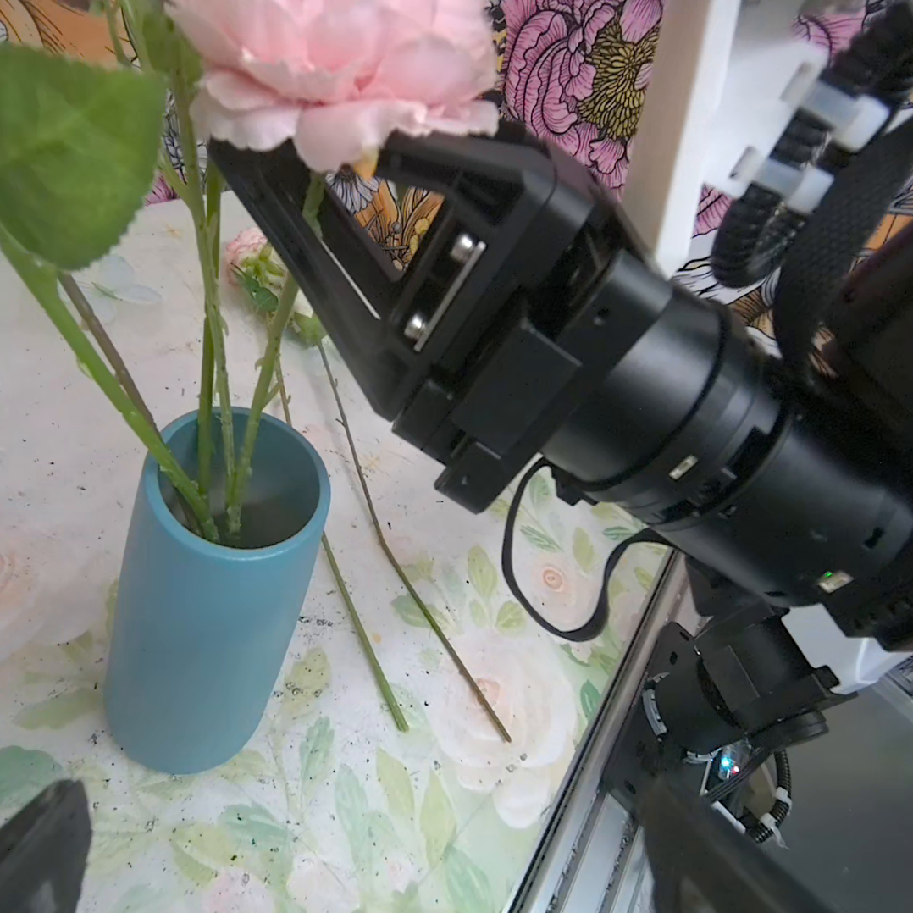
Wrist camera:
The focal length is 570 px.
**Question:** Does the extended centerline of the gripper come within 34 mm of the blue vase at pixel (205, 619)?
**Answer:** No

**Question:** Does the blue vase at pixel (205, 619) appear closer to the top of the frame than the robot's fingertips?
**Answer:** Yes.

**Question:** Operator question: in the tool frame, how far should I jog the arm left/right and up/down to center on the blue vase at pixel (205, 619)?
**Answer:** Shift 6.4 cm to the left and 5.3 cm down.

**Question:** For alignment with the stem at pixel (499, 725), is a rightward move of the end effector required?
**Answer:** Yes

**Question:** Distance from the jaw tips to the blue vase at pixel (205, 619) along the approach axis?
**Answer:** Close to 11.4 cm.

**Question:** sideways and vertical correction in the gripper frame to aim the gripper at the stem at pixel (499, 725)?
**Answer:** Aligning the claw with the stem at pixel (499, 725) in the tool frame takes 9.8 cm to the right and 25.9 cm down.

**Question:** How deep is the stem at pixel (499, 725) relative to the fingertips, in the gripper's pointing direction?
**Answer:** 25.2 cm or so.

